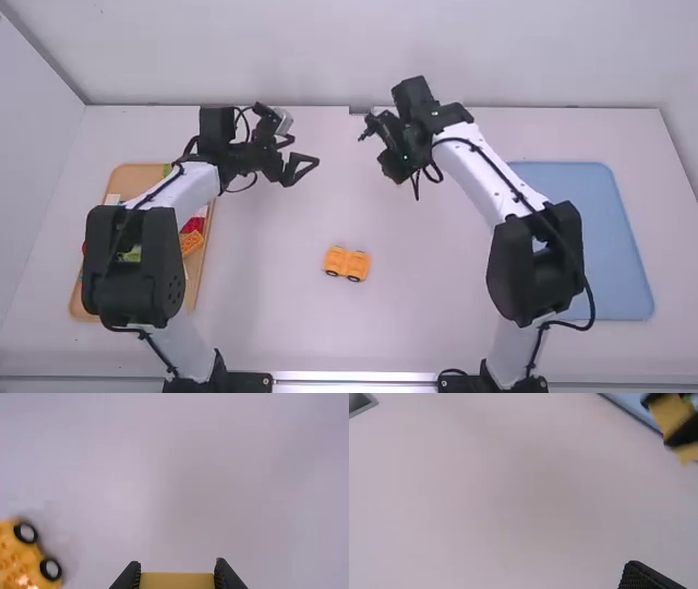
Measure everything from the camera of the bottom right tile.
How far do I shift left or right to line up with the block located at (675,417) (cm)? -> right by 13.1 cm
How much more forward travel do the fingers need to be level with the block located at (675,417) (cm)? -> 12.0 cm
